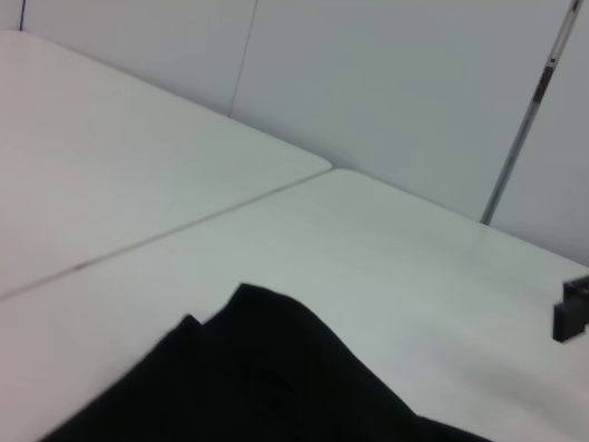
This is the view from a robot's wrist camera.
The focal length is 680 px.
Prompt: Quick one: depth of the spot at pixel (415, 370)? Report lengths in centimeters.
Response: The camera is 47.7 cm from the spot at pixel (415, 370).

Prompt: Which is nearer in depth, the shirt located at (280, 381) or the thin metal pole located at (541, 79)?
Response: The shirt is closest.

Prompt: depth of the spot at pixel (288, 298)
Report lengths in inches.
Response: Approximately 18.9 in.

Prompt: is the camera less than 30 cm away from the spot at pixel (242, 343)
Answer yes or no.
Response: no

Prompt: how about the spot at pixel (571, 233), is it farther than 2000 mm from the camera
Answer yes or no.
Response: no

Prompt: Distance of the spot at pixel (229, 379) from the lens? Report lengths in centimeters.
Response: Roughly 40.4 cm.

